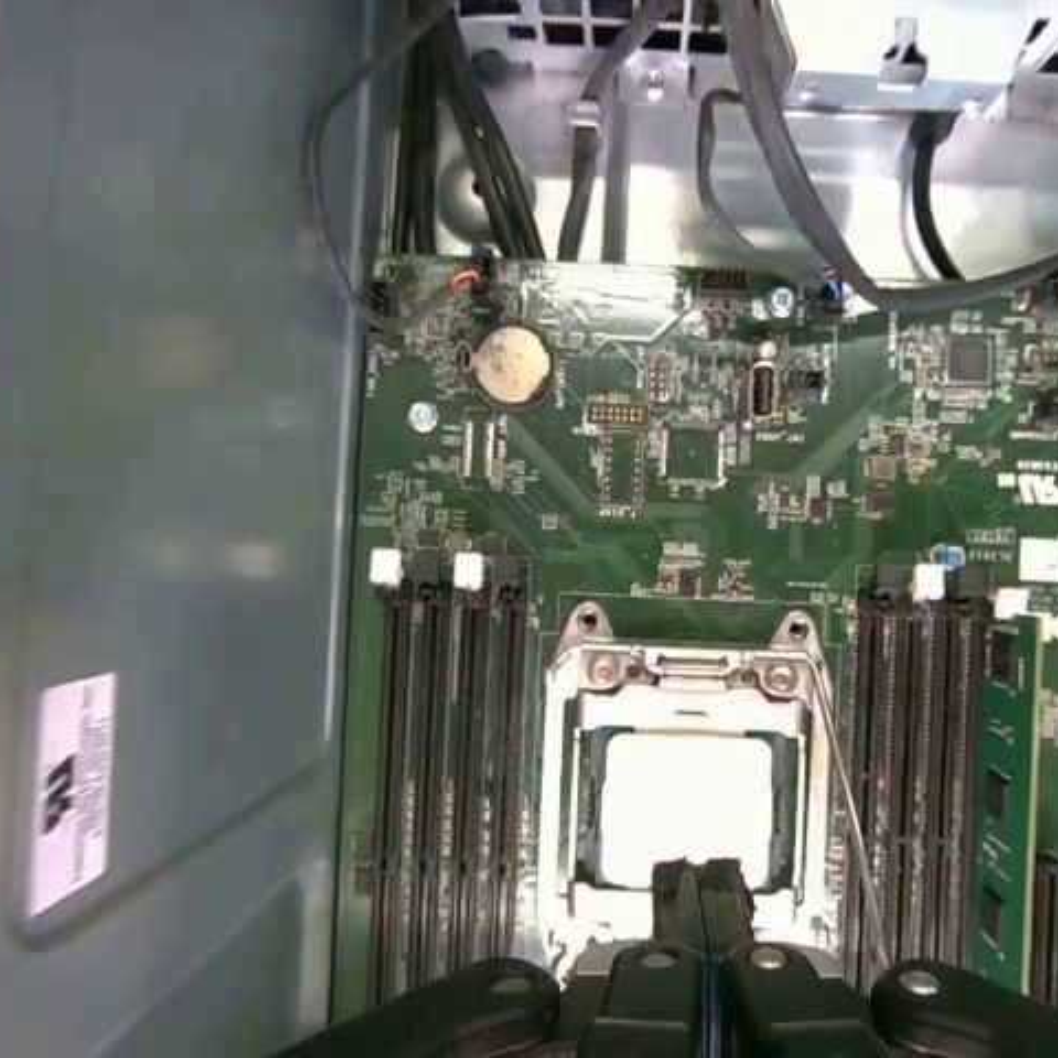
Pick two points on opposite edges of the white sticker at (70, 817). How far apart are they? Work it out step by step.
True size ≈ 3.0 cm
Edge pixels: (65, 898), (80, 682)
Size in the image = √((80 - 65)² + (898 - 682)²) = 217 px
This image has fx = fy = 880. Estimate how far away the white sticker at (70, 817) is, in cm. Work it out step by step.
Depth = focal length × true size / size in the image = 880 × 3.0 / 217 = 12.2 cm
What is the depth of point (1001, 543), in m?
0.235
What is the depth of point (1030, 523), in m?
0.235
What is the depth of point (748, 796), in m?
0.224
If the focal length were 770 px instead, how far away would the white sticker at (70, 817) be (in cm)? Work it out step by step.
Depth = focal length × true size / size in the image = 770 × 3.0 / 217 = 10.6 cm
